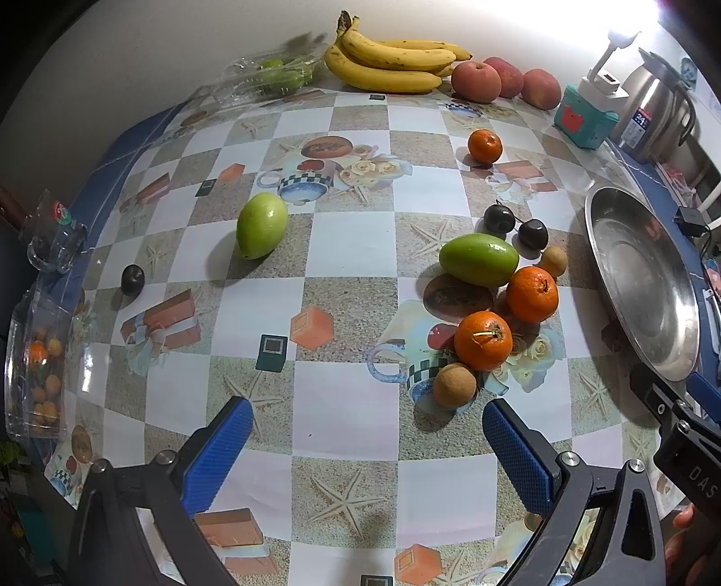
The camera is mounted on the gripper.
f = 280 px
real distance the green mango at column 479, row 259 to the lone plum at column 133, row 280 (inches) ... 11
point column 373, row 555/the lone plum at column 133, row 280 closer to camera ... point column 373, row 555
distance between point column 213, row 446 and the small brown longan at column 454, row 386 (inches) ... 5
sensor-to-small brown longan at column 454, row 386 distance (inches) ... 6
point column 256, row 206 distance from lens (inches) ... 7
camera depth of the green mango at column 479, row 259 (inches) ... 7
